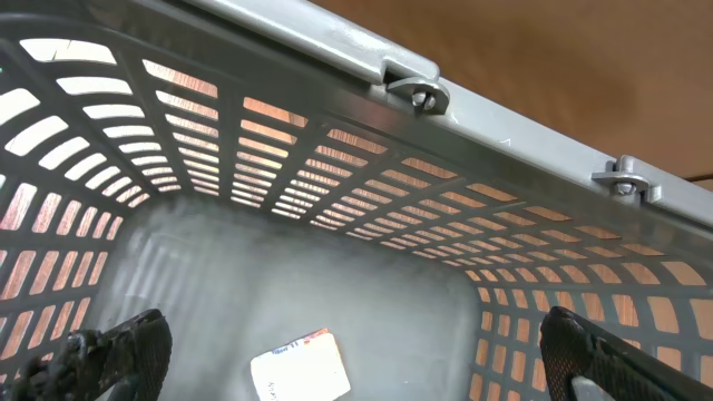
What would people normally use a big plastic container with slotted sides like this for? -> It is normally used for holding and carrying things such as laundry or goods.
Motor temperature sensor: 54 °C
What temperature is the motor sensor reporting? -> The motor sensor is reporting 54 °C.
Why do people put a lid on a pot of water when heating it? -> To make it boil faster
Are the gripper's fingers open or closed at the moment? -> Open
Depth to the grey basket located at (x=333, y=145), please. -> 16.4 centimetres
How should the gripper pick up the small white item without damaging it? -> Gently, by its edges
